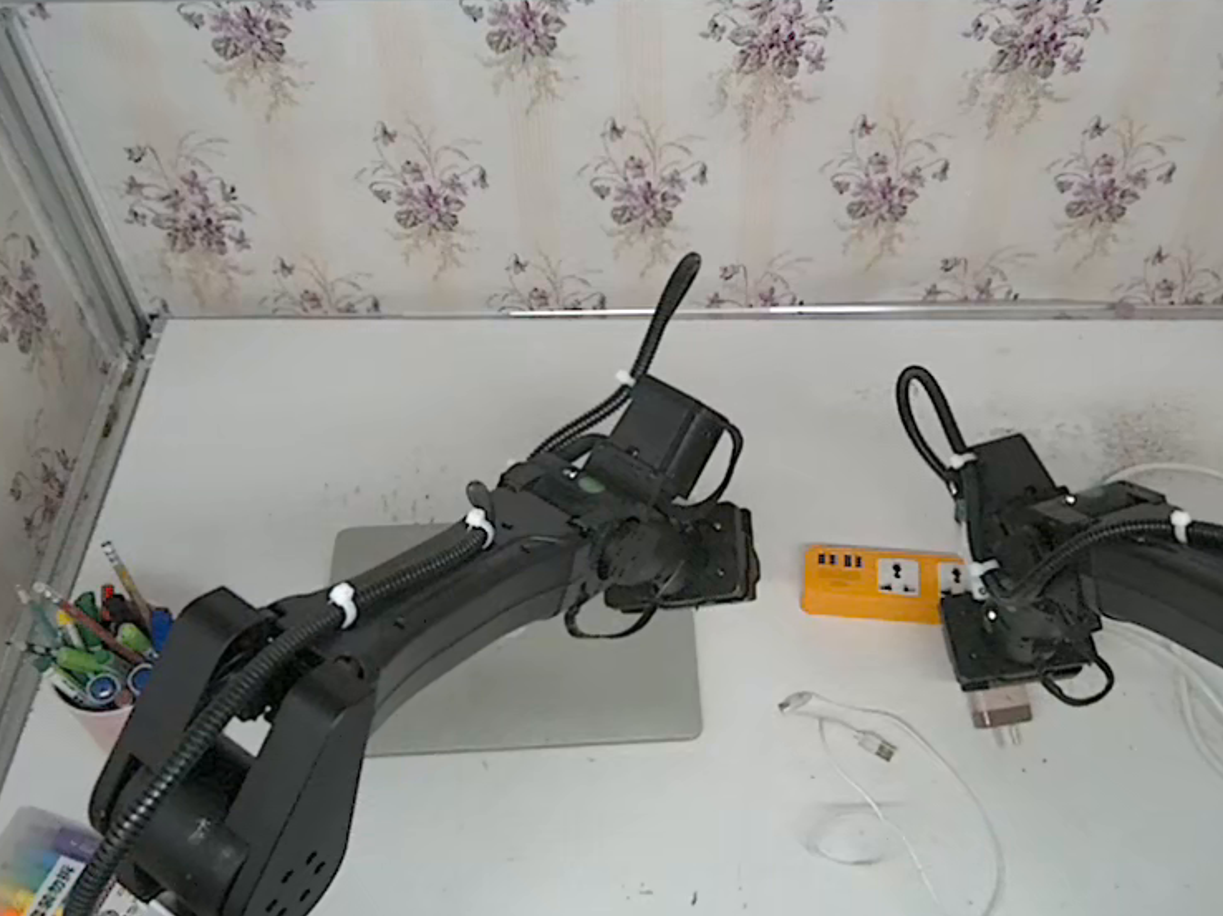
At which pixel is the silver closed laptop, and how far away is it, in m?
(642, 688), 0.957 m
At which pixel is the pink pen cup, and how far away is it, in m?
(98, 648), 0.868 m
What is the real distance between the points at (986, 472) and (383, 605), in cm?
42.2
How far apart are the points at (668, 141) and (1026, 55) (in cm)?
32.7
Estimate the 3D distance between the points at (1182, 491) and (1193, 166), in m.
0.315
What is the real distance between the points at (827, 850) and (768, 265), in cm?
58.9
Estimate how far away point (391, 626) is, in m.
0.533
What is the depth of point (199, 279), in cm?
121.0
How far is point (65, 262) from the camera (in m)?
1.143
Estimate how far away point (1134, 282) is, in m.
1.251
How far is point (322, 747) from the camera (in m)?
0.473
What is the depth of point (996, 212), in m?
1.182
